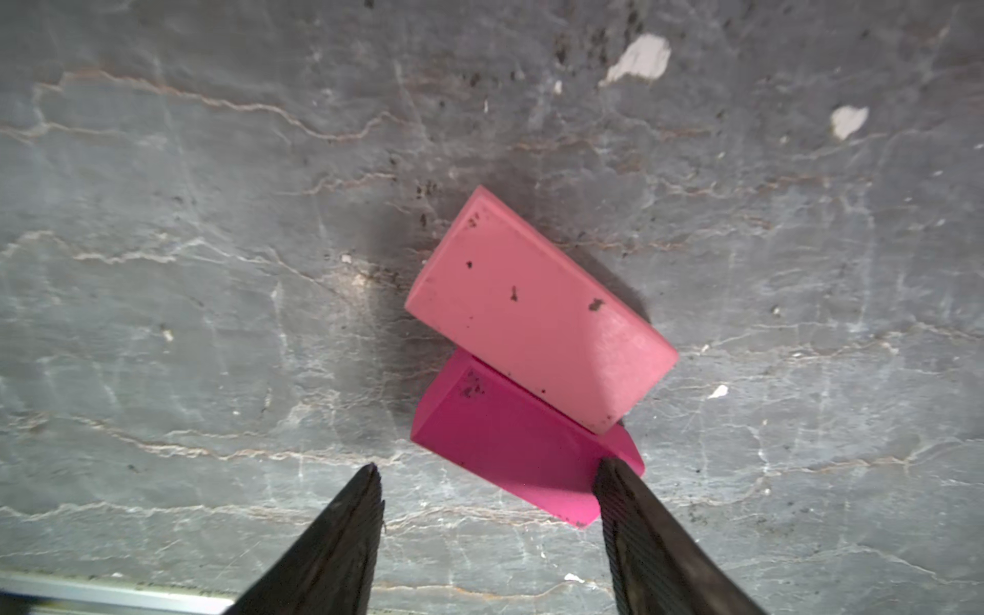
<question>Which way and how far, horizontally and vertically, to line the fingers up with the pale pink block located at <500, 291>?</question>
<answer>right by 0.2 cm; up by 5.6 cm</answer>
